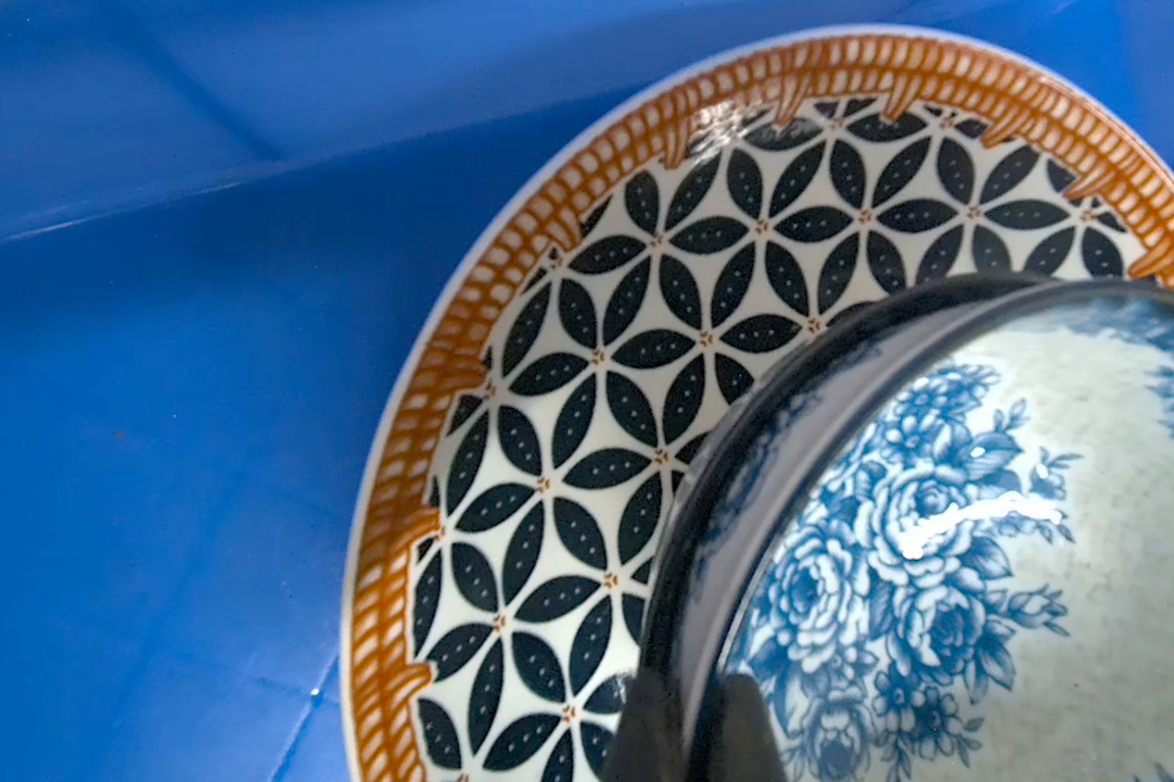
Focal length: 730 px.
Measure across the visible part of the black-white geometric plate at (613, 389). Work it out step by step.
Actual size ≈ 17.1 cm
Edges: (350, 720), (1079, 93)
Size in the image = sqrt((1079 - 350)^2 + (720 - 93)^2) = 962 px
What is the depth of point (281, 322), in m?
0.16
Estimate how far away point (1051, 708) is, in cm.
14.1
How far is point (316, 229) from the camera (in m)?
0.16
